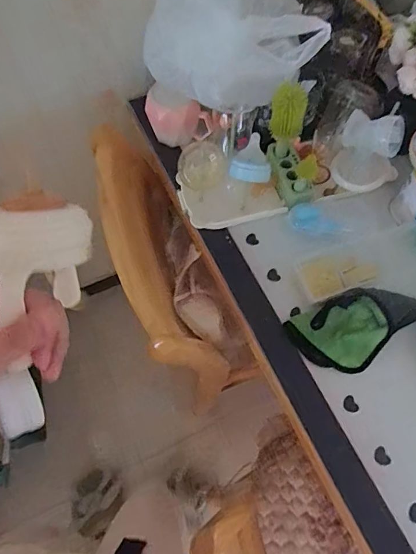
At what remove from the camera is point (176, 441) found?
127.0 centimetres

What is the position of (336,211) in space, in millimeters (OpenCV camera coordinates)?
(207, -107, 681)

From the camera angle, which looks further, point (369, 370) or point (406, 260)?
point (406, 260)

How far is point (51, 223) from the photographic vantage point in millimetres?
277

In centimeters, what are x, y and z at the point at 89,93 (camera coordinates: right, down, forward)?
(-21.7, -33.8, 76.2)

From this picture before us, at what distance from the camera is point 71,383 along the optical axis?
1373 mm

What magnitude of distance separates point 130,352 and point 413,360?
3.148 ft

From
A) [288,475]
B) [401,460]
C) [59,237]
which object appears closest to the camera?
[59,237]

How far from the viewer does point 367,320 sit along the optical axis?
1.981ft

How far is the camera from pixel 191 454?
1243mm

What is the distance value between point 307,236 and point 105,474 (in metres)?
0.896

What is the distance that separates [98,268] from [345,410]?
927 millimetres

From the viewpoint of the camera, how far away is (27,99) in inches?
29.75

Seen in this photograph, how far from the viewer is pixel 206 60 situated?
22.52 inches

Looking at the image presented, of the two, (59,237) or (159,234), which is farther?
(159,234)

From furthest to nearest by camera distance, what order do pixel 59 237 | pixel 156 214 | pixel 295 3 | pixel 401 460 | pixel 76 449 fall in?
1. pixel 76 449
2. pixel 156 214
3. pixel 295 3
4. pixel 401 460
5. pixel 59 237

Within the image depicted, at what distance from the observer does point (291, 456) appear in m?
0.847

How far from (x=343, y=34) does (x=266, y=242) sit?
350 mm

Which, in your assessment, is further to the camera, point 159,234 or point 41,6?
point 159,234

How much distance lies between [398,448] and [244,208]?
40.1 centimetres

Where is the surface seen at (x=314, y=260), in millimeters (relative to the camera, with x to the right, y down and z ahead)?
(162, -26, 646)

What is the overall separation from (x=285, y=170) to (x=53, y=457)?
103.9 centimetres

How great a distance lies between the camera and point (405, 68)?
1.906 feet
